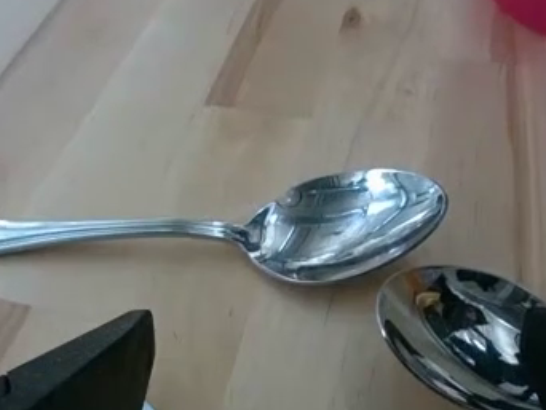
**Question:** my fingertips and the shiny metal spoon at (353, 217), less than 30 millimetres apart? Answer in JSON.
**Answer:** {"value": false}

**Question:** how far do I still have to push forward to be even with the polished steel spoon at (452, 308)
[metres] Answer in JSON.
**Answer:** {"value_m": 0.022}

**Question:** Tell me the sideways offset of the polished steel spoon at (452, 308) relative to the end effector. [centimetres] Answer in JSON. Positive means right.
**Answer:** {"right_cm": 3.1}

